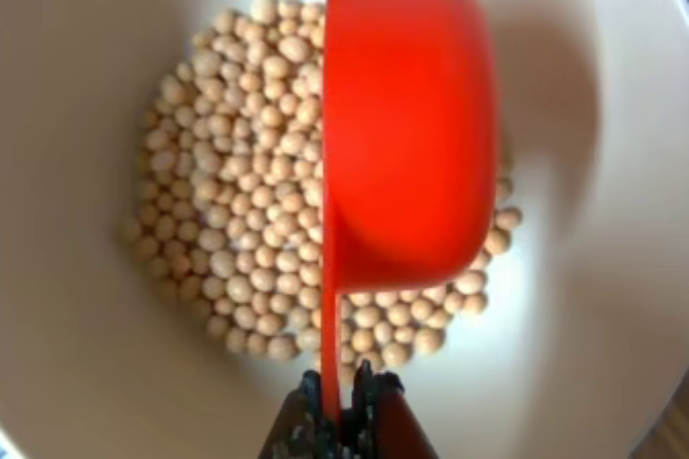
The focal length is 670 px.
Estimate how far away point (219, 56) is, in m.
0.196
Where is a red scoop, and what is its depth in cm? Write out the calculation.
Position in the image: (408, 122)
Edges: (324, 193), (493, 194)
Size in the image = sqrt((493 - 324)**2 + (194 - 193)**2) = 169 px
Physical size ~ 2.8 cm
Depth = focal length * physical size / size in the image = 670 * 2.8 / 169 = 11.1 cm
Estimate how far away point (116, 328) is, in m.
0.179
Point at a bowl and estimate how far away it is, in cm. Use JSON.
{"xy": [3, 40], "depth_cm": 15.0}
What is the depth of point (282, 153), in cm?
19.3
